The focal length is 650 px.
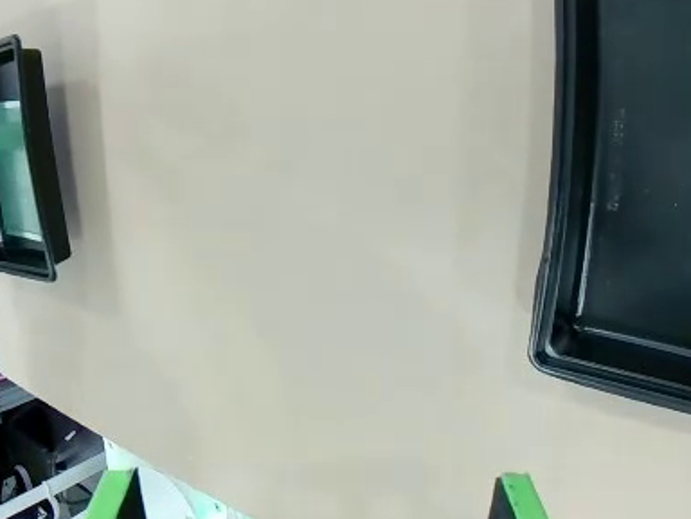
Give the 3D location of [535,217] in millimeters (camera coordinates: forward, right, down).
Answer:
(286, 87, -20)

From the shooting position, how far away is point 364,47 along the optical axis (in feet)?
1.043

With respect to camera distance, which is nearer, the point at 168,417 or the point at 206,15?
the point at 206,15

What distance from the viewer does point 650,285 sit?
25.9 centimetres

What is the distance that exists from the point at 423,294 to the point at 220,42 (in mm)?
193

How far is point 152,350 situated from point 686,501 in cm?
38.4

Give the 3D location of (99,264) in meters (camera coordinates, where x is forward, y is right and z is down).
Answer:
(0.494, -0.198, 0.002)

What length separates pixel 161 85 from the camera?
40.9 centimetres

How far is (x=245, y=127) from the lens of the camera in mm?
375

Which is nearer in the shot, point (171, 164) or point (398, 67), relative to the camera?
point (398, 67)

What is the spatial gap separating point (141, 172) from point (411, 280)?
221 millimetres

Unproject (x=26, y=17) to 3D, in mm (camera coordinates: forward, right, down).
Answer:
(491, -277, -218)

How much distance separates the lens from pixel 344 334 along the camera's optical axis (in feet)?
1.197

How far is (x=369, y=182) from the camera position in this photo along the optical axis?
1.093ft

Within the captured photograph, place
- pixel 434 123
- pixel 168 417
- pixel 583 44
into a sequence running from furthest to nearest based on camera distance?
pixel 168 417, pixel 434 123, pixel 583 44

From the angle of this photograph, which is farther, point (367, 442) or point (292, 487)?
point (292, 487)

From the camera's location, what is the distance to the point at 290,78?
0.348 metres

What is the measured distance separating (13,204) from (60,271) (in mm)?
74

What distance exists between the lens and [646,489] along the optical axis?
27.6cm

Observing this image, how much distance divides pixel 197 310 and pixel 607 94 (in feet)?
0.985

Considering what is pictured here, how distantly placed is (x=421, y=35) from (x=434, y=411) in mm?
195

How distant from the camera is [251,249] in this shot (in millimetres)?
392

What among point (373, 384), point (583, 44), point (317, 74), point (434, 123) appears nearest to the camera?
point (583, 44)
